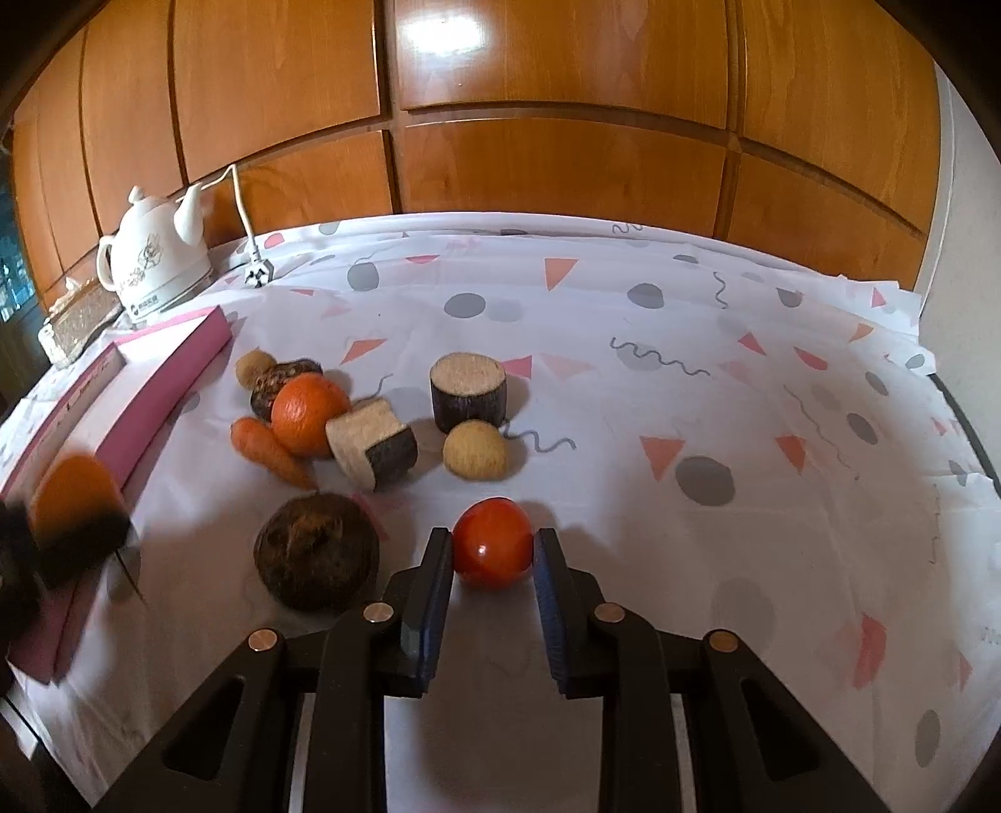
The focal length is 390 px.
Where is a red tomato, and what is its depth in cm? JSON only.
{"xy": [492, 535], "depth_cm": 11.3}
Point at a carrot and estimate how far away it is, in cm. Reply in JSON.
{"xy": [251, 436], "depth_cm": 15.5}
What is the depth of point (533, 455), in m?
0.17
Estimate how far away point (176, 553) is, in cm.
12.4
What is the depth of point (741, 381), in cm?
20.6
